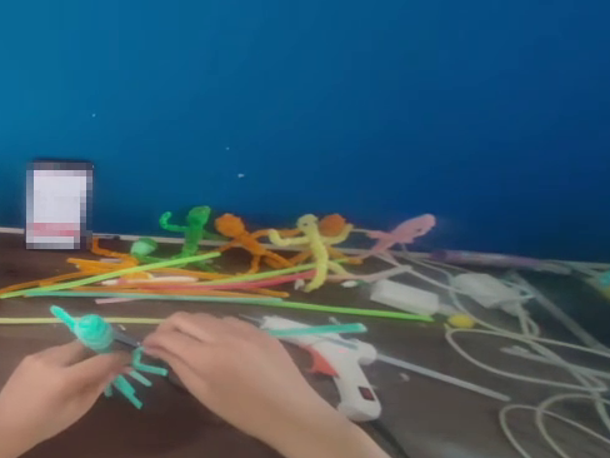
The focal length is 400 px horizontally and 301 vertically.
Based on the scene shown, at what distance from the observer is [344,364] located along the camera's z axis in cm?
48.7

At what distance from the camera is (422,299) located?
648mm

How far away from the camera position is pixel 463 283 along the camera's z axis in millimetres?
726

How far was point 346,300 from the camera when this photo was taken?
611 millimetres

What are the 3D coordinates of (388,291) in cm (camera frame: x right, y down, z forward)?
(8.8, 9.9, 64.3)

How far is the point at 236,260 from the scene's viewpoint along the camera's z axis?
59.8 cm

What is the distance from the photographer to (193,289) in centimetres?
50.6

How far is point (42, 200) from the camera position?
426 millimetres

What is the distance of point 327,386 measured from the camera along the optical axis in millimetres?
481

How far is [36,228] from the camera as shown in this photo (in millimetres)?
432
